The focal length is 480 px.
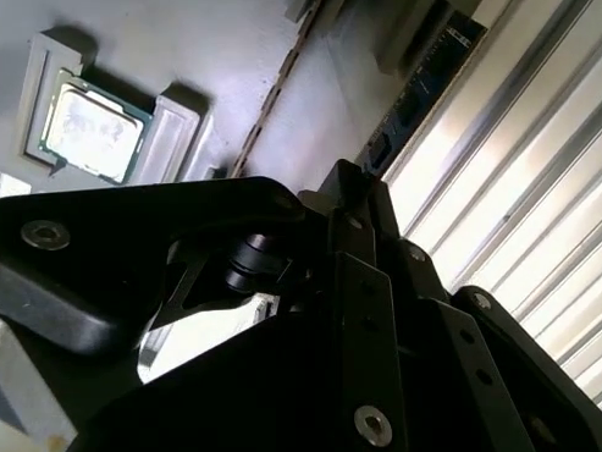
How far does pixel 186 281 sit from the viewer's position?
0.10 m

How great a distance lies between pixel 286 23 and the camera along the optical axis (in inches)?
6.95

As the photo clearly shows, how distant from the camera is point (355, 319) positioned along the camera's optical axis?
80mm

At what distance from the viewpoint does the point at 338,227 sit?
0.366 ft

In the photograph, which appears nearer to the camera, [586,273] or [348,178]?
[348,178]

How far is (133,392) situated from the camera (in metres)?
0.06

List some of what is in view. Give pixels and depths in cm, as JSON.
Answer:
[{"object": "ram", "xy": [423, 77], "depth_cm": 13.6}]

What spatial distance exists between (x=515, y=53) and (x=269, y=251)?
13.6 centimetres

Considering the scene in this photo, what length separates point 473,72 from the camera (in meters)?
0.18

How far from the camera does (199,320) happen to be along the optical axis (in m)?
0.27

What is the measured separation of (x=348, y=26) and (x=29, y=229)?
137mm

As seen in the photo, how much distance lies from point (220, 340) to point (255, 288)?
17.3 cm

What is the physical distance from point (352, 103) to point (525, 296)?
13.4cm

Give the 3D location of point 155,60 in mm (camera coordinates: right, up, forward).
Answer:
(-56, 64, 188)

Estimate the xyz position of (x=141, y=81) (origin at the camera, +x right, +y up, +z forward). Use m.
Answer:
(-0.063, 0.057, 0.193)

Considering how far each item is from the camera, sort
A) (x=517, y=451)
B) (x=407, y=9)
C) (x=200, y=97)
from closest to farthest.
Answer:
(x=517, y=451), (x=407, y=9), (x=200, y=97)

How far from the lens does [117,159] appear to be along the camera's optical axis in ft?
0.65

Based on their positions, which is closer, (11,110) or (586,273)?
(11,110)
